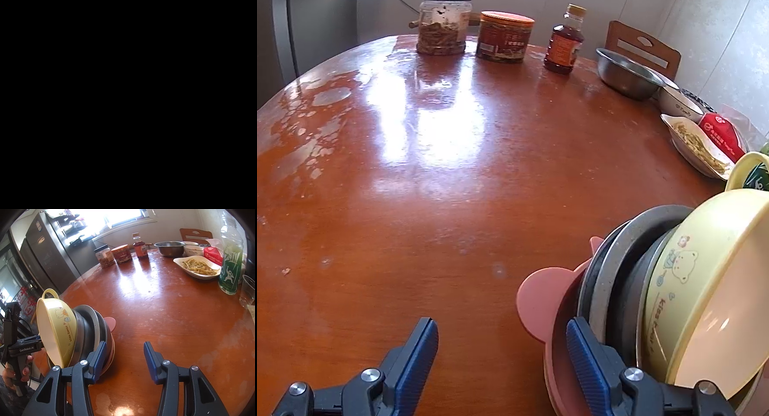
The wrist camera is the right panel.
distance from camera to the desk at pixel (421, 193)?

21.1 cm

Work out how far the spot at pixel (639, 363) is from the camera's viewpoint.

9.0 cm

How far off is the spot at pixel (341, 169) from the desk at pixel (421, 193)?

9.1 cm

